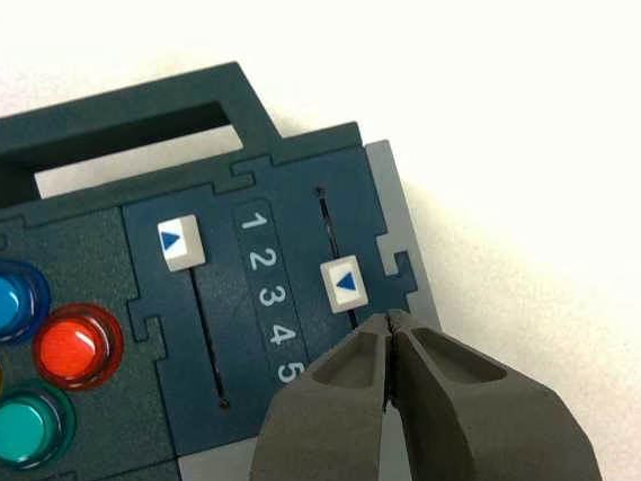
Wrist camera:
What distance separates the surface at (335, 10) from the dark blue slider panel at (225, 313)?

approx. 20.0 cm

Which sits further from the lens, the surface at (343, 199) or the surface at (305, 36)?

the surface at (305, 36)

